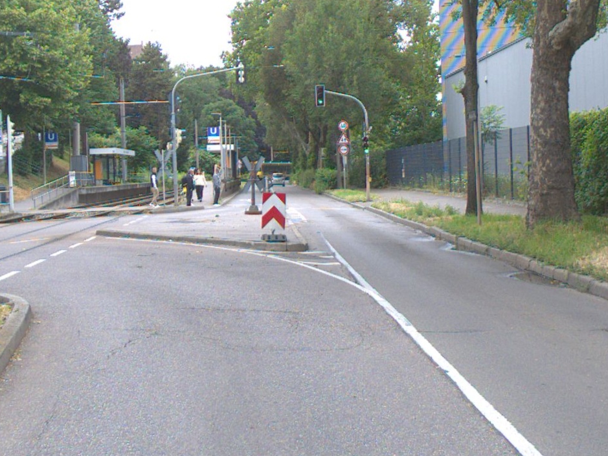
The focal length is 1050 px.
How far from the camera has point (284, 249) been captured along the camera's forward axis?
21.5 metres

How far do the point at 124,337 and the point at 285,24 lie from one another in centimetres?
6757

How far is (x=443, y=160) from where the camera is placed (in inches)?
2078

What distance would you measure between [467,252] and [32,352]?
13.7 m

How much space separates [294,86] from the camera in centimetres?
7510

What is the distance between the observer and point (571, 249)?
16530mm

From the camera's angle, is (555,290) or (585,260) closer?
(555,290)

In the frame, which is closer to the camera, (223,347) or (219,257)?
(223,347)

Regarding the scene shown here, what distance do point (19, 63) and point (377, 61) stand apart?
2594cm

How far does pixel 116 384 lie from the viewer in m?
7.62

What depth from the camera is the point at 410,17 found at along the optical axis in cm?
7232

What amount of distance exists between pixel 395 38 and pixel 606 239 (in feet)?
187

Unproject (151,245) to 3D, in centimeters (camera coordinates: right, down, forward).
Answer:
(-327, 35, 2233)

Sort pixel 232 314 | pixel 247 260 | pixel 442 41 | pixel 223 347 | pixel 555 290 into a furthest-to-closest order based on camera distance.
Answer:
1. pixel 442 41
2. pixel 247 260
3. pixel 555 290
4. pixel 232 314
5. pixel 223 347

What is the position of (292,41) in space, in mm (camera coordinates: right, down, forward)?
(-780, -11726, 68401)

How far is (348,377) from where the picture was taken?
799cm

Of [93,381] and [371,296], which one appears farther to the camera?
[371,296]

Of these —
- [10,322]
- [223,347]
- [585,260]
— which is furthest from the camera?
[585,260]

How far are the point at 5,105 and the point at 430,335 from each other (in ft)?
171

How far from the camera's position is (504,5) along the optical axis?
1155 inches

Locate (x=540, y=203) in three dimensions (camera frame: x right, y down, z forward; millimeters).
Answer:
(4349, -443, 19323)

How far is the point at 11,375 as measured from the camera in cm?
779

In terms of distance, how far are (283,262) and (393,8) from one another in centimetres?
5672
